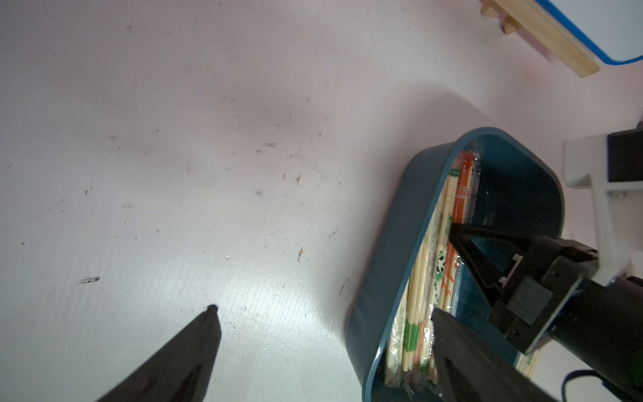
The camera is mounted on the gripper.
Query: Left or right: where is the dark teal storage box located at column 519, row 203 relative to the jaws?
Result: right
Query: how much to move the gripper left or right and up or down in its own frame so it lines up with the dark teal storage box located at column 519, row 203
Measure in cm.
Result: right by 21.6, down by 2.7
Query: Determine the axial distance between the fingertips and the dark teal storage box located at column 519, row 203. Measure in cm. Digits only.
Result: 15.5
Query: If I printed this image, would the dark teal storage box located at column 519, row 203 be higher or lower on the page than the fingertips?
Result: higher
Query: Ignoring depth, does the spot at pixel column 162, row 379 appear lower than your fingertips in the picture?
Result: yes
